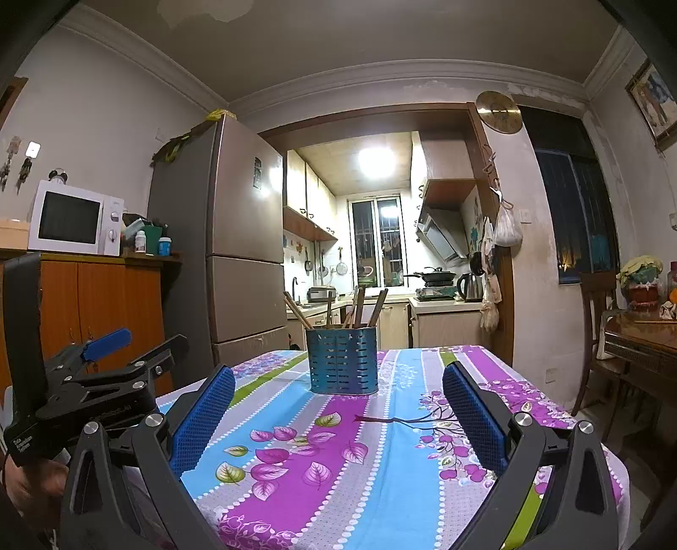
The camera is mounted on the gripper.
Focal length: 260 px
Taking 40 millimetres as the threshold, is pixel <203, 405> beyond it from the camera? Yep
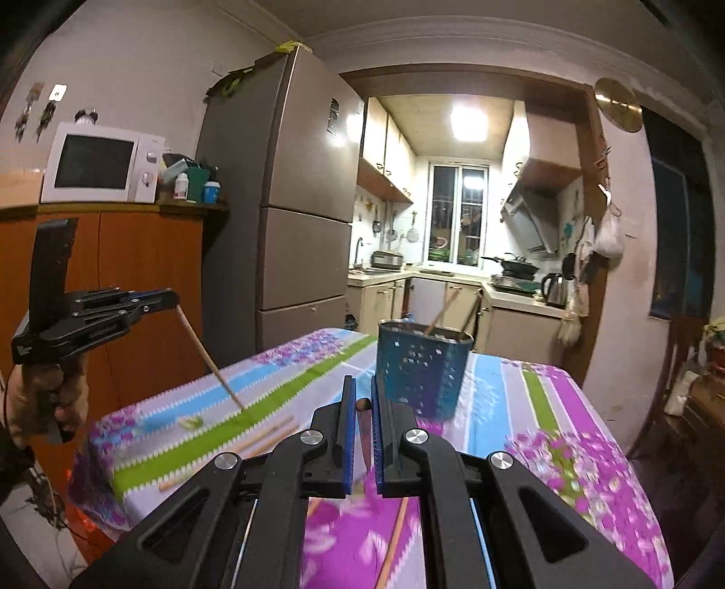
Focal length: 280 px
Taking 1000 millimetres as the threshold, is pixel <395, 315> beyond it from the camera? Yep
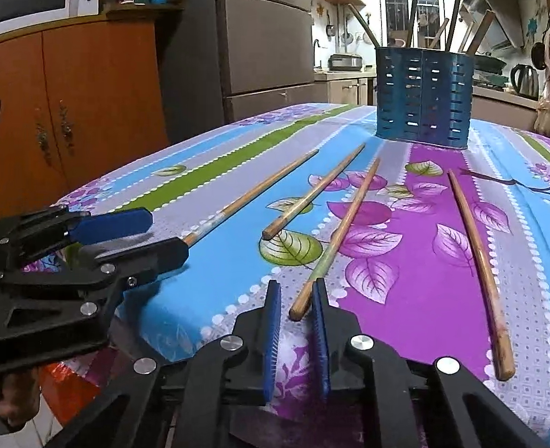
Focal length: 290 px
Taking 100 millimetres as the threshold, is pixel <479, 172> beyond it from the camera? Yep
